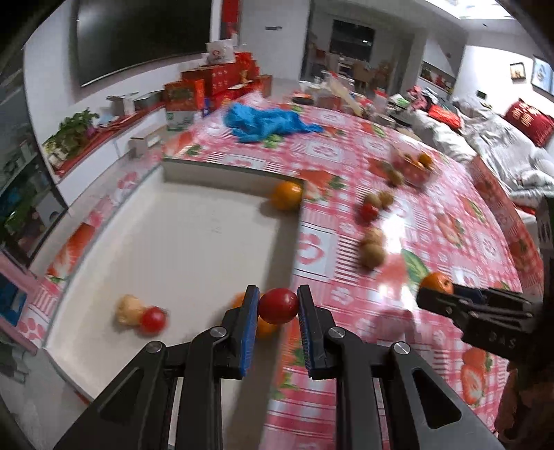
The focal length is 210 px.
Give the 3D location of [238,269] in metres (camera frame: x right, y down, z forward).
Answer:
(-0.039, 0.032, 0.204)

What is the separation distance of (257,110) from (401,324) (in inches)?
20.61

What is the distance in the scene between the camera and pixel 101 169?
1.088 meters

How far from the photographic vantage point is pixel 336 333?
0.077 metres

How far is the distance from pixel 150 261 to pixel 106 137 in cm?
153.0

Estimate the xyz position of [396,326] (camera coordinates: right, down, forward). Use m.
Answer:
(0.119, 0.091, 0.179)

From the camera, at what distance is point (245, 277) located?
0.200 m

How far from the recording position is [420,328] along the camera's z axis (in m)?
0.176

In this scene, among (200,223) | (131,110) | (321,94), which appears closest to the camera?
(200,223)

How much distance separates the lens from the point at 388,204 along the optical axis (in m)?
0.284

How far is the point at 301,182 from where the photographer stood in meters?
0.257

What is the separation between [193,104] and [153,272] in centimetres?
182.1

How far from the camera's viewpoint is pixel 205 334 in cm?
7.6

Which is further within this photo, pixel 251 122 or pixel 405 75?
pixel 405 75

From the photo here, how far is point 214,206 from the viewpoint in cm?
25.6

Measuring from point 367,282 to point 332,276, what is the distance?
0.039m

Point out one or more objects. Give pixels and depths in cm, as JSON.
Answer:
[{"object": "small red tomato", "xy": [278, 305], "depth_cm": 11.2}, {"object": "pale knobbly fruit", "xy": [127, 309], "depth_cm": 13.6}, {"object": "orange", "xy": [286, 196], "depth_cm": 24.2}, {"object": "white tray", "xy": [193, 250], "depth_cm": 21.2}, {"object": "tablecloth", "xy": [399, 214], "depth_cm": 29.1}]

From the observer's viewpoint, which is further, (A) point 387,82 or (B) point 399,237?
(A) point 387,82
